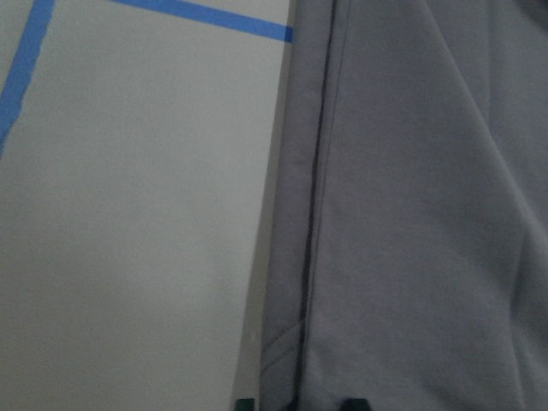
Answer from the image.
How far is the point at (26, 377) from me, looking through this camera in mm? approx. 153 millimeters
How far is the point at (147, 395) from me, looking through this camera in mm? approx. 159 millimeters
How far is the point at (277, 360) from me, looking through this camera in mm? approx. 173 millimeters
How far is the point at (352, 366) from me, looking through this camera in mm? approx. 177 millimeters
How far is the point at (143, 219) from me, looking through this camera in mm? approx. 177 millimeters
How far is the point at (212, 154) from me, looking through this camera in mm? approx. 191 millimeters
Can you tell how far the point at (530, 182) is from the camera in mm? approx. 224 millimeters
